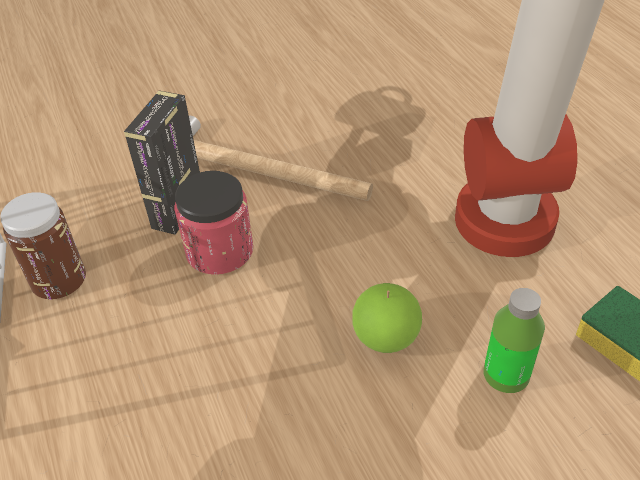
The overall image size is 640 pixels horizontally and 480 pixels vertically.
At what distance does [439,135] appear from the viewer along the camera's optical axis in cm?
112.9

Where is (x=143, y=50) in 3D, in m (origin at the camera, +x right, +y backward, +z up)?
(-0.313, -1.325, 0.336)

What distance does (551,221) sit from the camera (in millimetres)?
946

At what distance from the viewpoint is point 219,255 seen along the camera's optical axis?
91.9cm

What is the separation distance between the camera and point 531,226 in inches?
37.05

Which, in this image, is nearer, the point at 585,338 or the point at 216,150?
the point at 585,338

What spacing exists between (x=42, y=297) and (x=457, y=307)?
0.509 m

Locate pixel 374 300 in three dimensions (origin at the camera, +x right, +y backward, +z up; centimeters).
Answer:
(6.0, -82.1, -6.6)

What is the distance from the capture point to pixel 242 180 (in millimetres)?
1074

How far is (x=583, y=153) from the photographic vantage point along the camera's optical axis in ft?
3.571

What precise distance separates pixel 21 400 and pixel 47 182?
37.1 cm

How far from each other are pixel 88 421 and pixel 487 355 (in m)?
0.438

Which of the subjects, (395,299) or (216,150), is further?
(216,150)

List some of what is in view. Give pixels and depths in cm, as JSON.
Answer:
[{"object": "box", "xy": [162, 156], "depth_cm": 91.9}]

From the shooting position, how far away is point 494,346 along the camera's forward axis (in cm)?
78.0

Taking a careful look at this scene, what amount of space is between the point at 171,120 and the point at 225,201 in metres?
0.128

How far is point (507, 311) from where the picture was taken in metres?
0.753

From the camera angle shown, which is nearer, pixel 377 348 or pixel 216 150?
pixel 377 348
